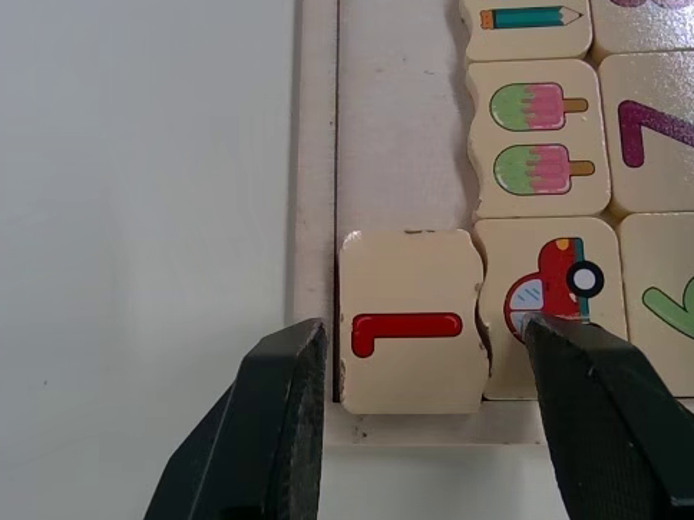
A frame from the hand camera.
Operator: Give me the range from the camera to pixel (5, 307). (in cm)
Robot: 12.4 centimeters
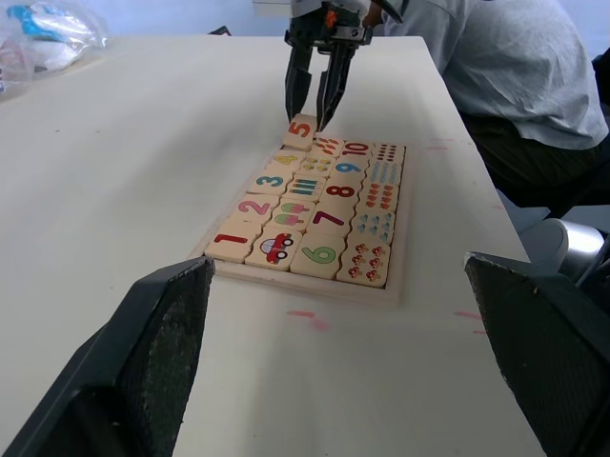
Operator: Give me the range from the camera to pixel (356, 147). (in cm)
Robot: 34.4 centimeters
